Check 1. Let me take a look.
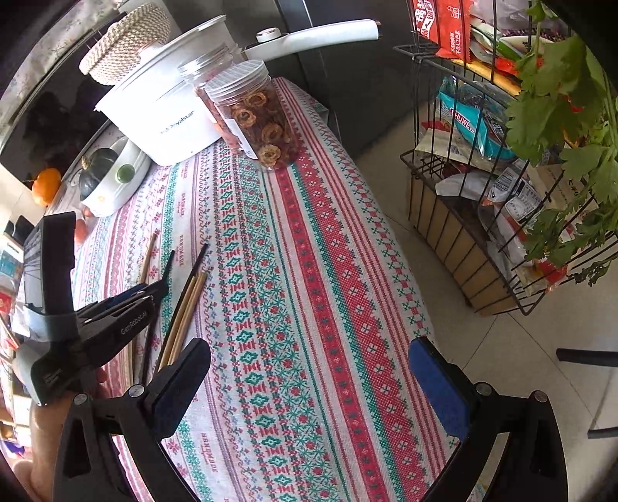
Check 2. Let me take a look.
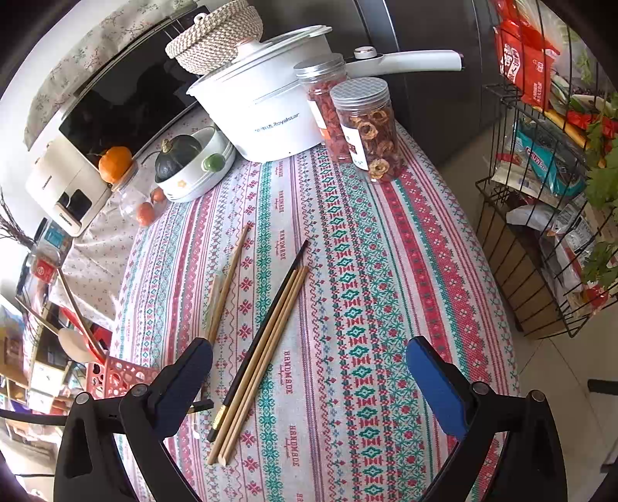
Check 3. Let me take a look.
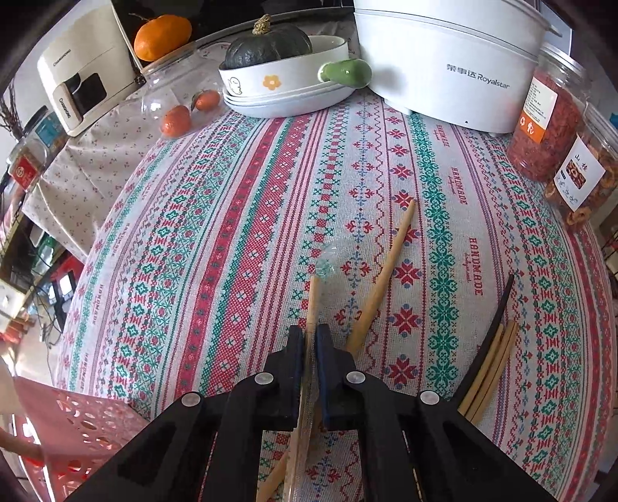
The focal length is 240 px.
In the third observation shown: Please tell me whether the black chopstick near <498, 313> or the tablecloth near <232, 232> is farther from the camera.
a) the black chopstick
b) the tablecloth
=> b)
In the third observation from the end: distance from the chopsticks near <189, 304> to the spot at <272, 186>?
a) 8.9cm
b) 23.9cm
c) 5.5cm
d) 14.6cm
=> d)
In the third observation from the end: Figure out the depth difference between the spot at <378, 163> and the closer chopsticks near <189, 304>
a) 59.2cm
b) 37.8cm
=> b)
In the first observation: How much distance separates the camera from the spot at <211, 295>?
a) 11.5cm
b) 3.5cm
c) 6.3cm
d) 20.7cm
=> d)
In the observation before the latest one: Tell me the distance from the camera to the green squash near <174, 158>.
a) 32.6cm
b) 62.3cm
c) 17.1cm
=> a)
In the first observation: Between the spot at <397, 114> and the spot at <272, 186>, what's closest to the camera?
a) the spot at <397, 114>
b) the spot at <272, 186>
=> b)
